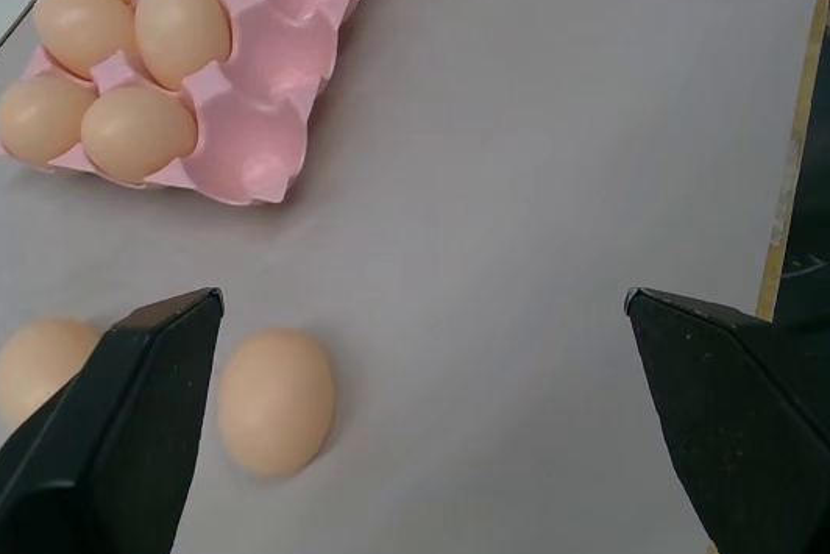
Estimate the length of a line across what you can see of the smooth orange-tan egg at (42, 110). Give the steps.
Real size: about 3.7 cm
Opposite edges: (23, 160), (56, 77)
Size in pixels = sqrt((56 - 23)^2 + (160 - 77)^2) = 89 px
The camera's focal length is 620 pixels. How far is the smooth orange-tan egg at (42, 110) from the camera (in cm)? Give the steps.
Distance from the camera = focal length * real size / size in pixels = 620 * 3.7 / 89 = 25.8 cm
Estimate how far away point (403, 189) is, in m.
0.250
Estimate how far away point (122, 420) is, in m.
0.064
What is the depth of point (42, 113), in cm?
24.4
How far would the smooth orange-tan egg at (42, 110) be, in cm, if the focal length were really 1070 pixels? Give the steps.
Distance from the camera = focal length * real size / size in pixels = 1070 * 3.7 / 89 = 44.5 cm
